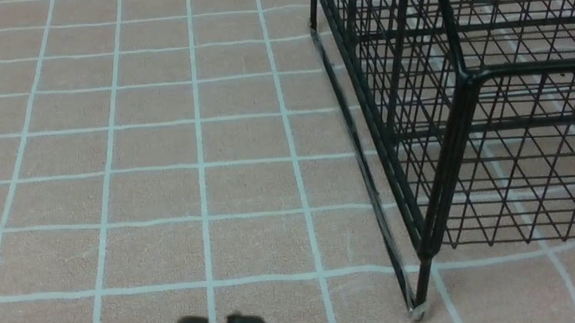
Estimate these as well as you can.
[request] Depth reading at pixel 72,200?
1. 307 cm
2. 71 cm
3. 34 cm
4. 147 cm
[reply] 3
[request] Would you say pixel 210,230 lies more than 20 cm from where the camera is?
1. Yes
2. No
[reply] 1
[request] Measure pixel 210,230 to pixel 419,310, straight line.
1. 5 cm
2. 10 cm
3. 19 cm
[reply] 2
[request] How far is it from pixel 257,187 over to pixel 72,200?
1. 15 cm
2. 5 cm
3. 9 cm
4. 3 cm
[reply] 3
[request] Please tell me the depth of pixel 257,187 as seen from the camera.
1. 35 cm
2. 17 cm
[reply] 1
[request] Report the depth value at pixel 234,305.
1. 19 cm
2. 29 cm
[reply] 2
[request] Along the viewing direction, how far away is pixel 261,10?
1. 49 cm
2. 16 cm
3. 34 cm
4. 23 cm
[reply] 1
[request] Of pixel 419,310 and pixel 31,13, which sits deeper in the scene?
1. pixel 31,13
2. pixel 419,310
[reply] 1
